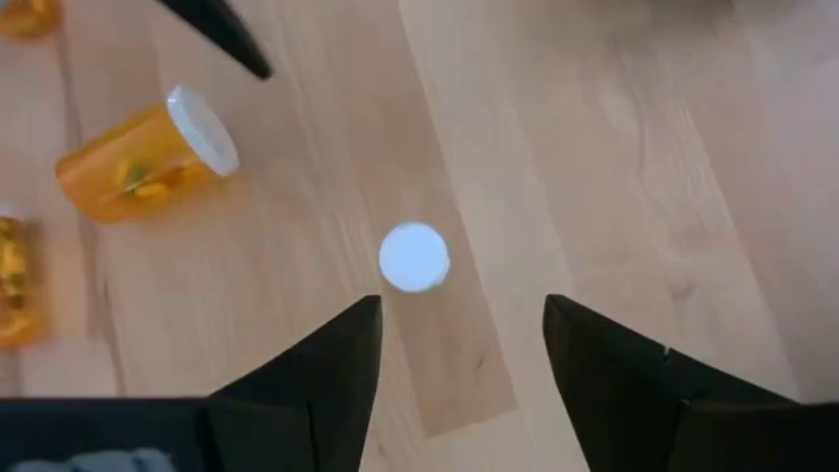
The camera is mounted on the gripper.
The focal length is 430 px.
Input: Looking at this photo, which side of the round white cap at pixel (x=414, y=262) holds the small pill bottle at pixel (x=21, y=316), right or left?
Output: left
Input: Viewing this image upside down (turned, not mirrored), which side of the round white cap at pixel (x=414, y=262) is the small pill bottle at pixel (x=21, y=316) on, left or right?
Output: right
